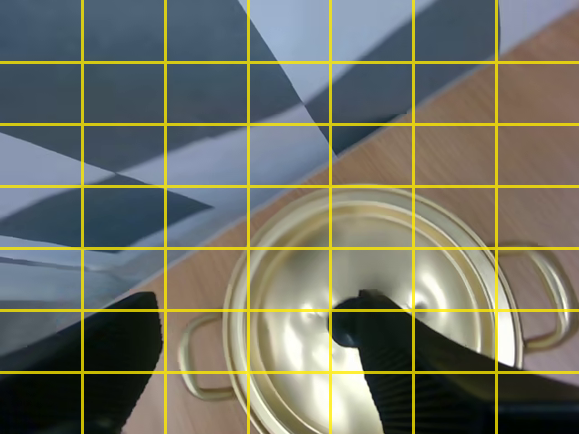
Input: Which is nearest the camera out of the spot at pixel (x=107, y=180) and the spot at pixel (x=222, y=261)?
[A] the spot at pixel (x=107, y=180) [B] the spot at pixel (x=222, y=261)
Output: [A]
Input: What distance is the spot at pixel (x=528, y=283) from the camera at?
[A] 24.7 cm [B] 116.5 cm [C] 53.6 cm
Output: [A]
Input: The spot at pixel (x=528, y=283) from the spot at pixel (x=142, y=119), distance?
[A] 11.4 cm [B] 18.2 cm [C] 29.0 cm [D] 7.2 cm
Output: [C]
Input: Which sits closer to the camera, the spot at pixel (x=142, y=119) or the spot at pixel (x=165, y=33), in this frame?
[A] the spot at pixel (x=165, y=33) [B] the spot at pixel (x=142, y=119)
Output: [A]
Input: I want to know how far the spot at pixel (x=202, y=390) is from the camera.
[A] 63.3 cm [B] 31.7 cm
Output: [B]
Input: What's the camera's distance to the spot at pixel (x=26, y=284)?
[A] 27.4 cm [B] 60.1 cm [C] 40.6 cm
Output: [C]
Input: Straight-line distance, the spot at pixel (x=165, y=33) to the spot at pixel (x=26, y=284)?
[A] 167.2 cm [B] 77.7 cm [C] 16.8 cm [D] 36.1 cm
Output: [D]
